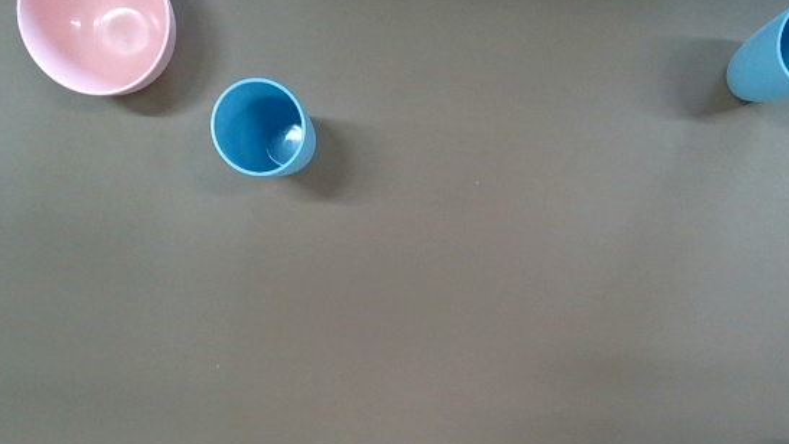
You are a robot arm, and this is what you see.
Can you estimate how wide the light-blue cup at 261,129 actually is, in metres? About 0.083 m, judging by the image.
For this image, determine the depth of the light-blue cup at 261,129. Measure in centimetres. It's roughly 54.4 cm from the lens.
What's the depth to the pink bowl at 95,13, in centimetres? Roughly 52.7 cm from the viewpoint.
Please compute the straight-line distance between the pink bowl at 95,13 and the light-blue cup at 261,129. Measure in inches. About 7.4 in, straight-line.
